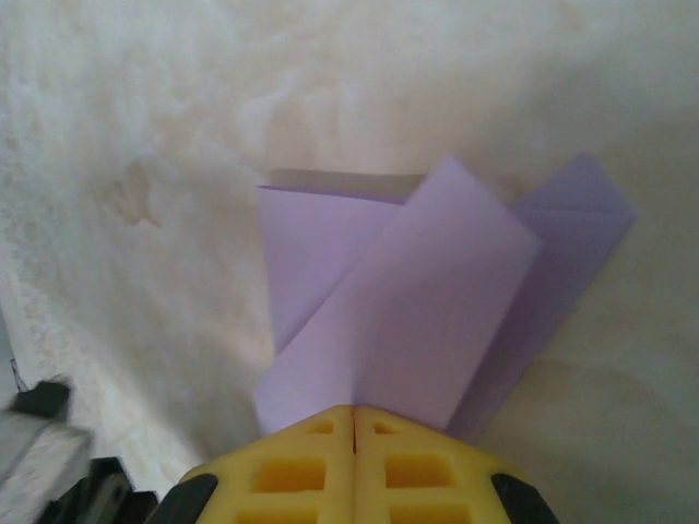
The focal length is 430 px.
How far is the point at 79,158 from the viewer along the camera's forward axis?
22.2 cm

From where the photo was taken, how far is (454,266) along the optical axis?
0.08 metres

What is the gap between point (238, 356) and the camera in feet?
0.51

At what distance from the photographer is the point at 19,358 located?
1.846 feet

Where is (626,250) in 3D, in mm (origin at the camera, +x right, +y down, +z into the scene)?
(42, -2, 64)

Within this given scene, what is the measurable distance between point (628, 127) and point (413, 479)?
0.06 metres

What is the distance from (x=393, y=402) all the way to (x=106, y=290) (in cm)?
21.2

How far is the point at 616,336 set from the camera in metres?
0.07

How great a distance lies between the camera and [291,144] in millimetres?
109

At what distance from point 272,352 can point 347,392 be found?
0.05 meters

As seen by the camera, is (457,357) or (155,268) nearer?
(457,357)

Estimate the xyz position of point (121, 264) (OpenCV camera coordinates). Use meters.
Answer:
(-0.114, -0.001, 0.214)

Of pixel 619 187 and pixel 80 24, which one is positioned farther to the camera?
pixel 80 24

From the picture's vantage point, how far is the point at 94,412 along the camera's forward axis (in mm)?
336

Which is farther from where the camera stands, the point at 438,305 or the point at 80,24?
the point at 80,24

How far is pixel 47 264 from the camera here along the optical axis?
0.33 m

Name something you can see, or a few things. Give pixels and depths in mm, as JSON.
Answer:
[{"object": "thin lavender-purple folded paper sheet", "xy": [415, 284], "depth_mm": 84}, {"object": "mottled beige worktop", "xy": [164, 109], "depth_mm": 150}]

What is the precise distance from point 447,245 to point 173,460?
0.22 m
